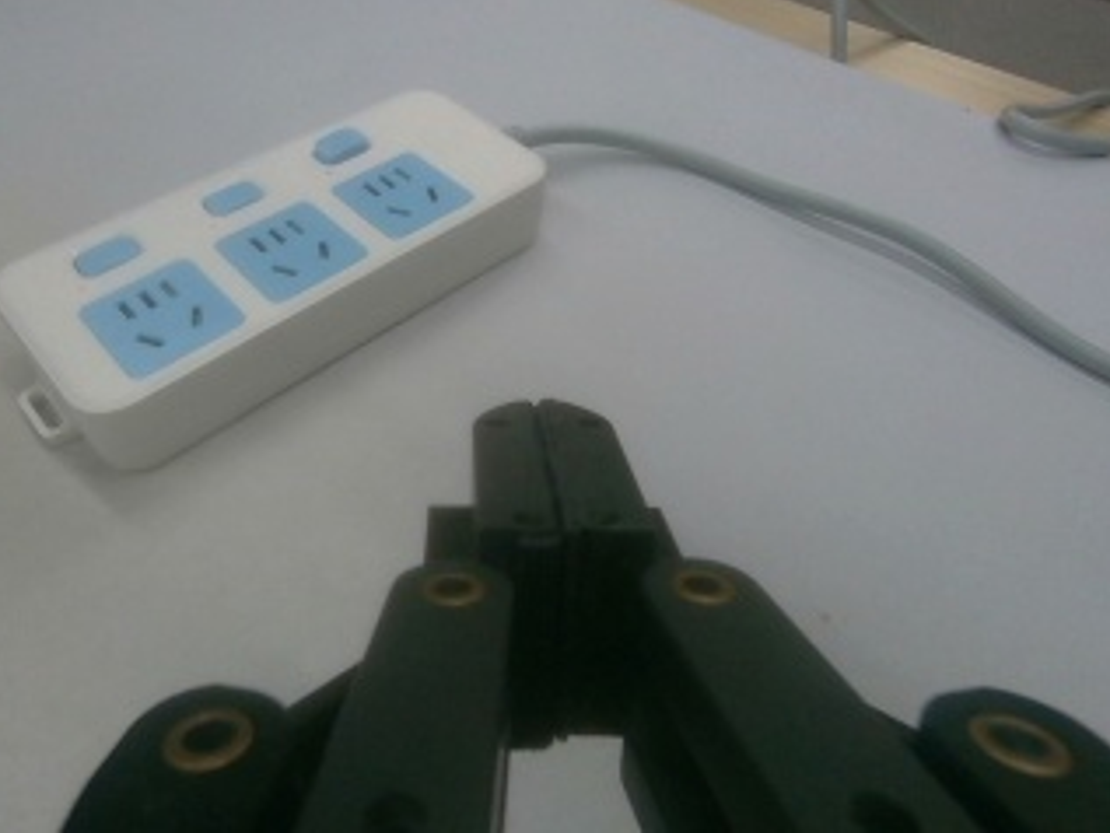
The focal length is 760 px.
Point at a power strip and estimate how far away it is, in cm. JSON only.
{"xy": [267, 271], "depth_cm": 22.0}
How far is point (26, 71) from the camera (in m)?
0.334
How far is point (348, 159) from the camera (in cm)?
25.6
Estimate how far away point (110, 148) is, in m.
0.302
